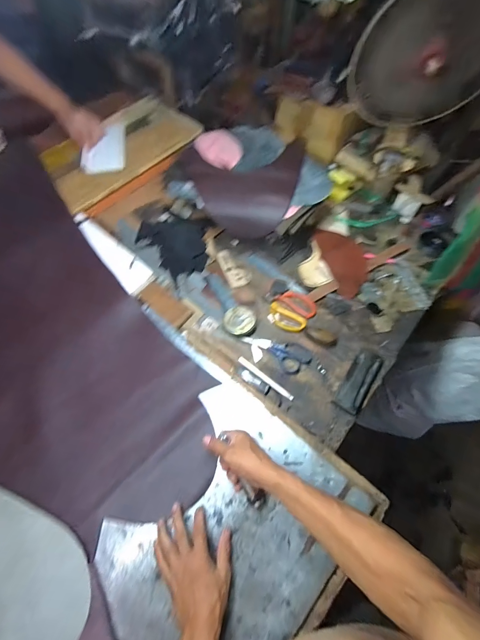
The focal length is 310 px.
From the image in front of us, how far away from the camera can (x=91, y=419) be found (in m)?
0.631

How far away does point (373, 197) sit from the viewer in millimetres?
929

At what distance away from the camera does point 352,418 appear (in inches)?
24.90

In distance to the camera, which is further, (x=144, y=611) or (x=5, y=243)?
(x=5, y=243)

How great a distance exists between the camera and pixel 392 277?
0.818 metres

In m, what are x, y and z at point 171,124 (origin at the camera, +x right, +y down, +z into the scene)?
(-0.219, -0.631, 1.014)

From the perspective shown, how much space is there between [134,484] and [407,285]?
2.516ft

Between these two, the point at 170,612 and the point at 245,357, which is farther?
the point at 245,357

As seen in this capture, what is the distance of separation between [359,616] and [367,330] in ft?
1.720

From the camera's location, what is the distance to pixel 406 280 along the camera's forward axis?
2.657 feet

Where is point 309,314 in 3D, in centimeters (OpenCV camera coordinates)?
(16.8, -1.4, 75.4)

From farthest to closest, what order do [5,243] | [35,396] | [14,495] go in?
[5,243] > [35,396] > [14,495]

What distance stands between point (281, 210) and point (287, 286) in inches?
7.90

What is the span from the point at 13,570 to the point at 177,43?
145.1 cm

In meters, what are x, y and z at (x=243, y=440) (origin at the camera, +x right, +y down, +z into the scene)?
(0.007, 0.204, 0.532)

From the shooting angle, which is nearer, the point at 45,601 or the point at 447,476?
the point at 45,601

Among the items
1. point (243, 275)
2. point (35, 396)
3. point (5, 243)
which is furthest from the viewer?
point (5, 243)

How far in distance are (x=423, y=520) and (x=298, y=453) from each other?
1133 millimetres

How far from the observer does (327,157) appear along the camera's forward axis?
1025 mm

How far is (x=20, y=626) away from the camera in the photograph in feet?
1.522

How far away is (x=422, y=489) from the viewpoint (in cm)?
133.9

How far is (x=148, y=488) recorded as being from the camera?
1.869 feet

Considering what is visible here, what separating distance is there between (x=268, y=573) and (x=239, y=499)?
11.1cm
